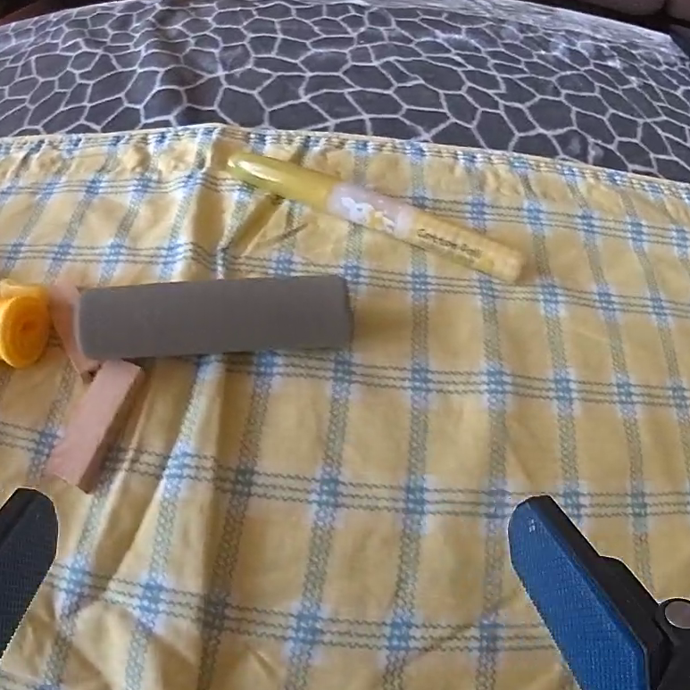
### Looking at this picture, how long is the grey foam tube at (160, 320), in cm? A rough figure will do.
Around 10 cm, longest side.

### need width of the grey foam tube at (160, 320)
Report lengths in cm. A rough figure will do.
Best guess: 3 cm.

### ok so the grey patterned cloth at (387, 62) and the checked cloth at (278, 670), which one is further away from the camera in this shot
I'd go with the grey patterned cloth.

